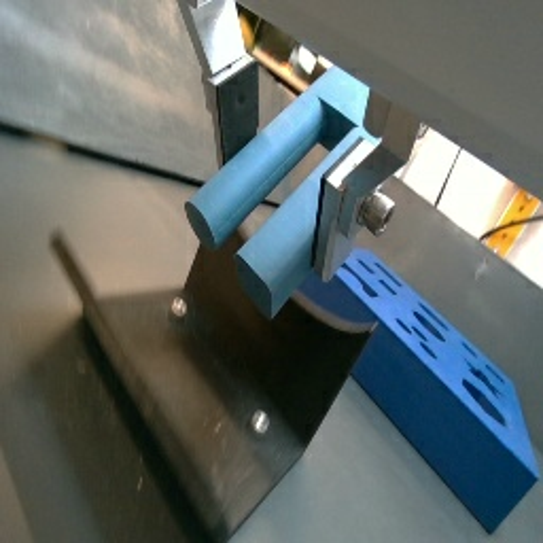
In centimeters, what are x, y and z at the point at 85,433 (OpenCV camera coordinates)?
(-7.5, 5.1, 13.8)

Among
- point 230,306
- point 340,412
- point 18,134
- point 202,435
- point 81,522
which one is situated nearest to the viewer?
point 81,522

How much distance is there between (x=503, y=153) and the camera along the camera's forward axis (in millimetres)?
58

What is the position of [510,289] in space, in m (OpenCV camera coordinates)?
(0.375, 0.021, 0.501)

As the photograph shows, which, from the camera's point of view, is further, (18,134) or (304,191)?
(18,134)

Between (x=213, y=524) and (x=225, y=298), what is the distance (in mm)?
109

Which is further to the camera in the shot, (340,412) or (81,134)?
(81,134)

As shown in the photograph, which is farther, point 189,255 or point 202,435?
point 189,255

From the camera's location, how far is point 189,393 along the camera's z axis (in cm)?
17.4

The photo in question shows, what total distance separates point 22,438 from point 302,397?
134 mm

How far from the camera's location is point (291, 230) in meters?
0.126

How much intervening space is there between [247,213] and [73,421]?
3.90 inches

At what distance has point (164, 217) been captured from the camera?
0.325 meters

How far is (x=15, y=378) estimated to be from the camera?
13.8cm

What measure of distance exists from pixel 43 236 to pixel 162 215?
0.127m

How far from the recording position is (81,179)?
287 mm

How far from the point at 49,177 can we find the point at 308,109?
219mm

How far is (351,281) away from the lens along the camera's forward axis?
0.327m

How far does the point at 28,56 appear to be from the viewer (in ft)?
0.931

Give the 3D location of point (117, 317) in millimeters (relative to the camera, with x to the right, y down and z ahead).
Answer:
(-82, 19, 184)

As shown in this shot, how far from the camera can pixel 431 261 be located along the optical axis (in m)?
0.549

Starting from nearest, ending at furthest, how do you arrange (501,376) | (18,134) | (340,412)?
(340,412) → (18,134) → (501,376)

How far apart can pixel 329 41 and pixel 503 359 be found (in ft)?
1.829
